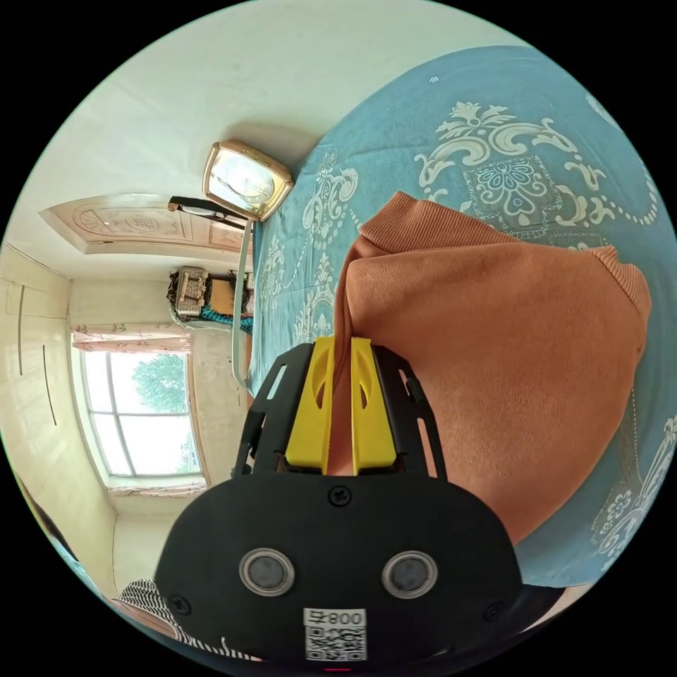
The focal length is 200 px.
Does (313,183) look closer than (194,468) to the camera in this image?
Yes

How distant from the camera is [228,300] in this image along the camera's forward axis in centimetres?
247.7

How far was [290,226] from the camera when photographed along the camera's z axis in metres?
0.704

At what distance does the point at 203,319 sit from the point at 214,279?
1.926 feet

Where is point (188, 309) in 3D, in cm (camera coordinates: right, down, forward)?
(-193.0, -42.9, 204.7)

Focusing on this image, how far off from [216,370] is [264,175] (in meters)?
3.209

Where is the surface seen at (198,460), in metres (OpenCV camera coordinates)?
(-2.765, 2.251, 2.839)

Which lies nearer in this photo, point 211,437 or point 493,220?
point 493,220

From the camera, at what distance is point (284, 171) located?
653mm

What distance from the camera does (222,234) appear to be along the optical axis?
1.551 m

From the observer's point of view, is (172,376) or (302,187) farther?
(172,376)

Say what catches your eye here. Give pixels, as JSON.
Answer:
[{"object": "orange long sleeve", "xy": [508, 360]}, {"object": "window", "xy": [151, 416]}, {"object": "blue bed cover", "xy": [493, 141]}]

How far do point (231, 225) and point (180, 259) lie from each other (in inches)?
47.80

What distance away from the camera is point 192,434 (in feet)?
9.315

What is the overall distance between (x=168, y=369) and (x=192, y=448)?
1.611 meters

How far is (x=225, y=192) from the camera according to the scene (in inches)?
29.95

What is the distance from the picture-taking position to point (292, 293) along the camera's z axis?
66.5cm

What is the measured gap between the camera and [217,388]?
3031 mm
